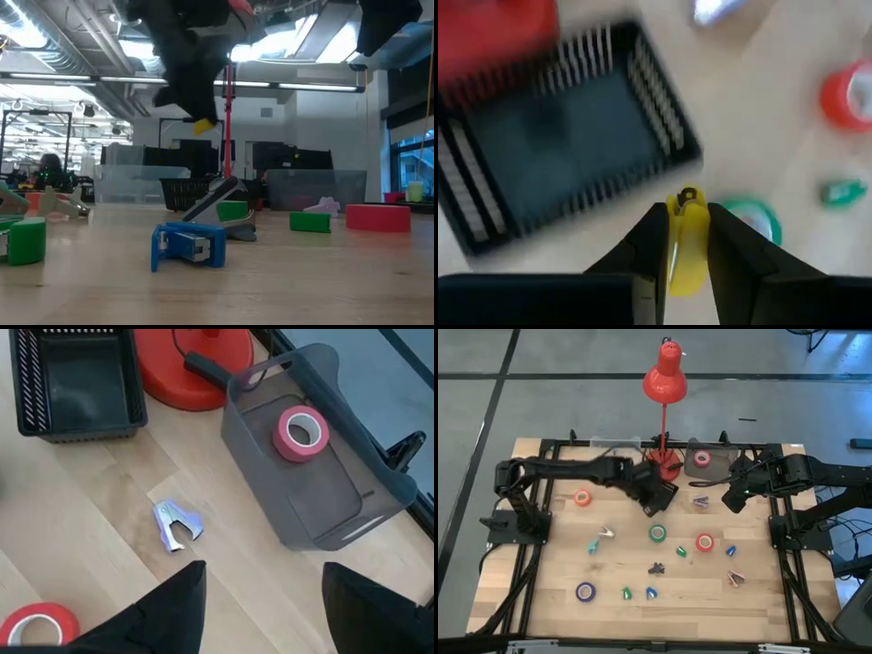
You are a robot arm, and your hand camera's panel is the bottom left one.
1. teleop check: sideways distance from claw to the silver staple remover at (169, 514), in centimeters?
8.1 cm to the left or so.
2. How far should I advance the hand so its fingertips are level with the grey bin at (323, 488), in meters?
0.311 m in the pointing direction.
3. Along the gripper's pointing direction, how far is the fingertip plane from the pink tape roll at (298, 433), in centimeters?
Estimated 32.9 cm.
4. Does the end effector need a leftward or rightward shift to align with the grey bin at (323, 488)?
Right.
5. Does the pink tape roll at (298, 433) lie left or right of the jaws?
Right, as far as I can tell.
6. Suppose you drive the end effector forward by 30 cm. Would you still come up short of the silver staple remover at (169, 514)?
no
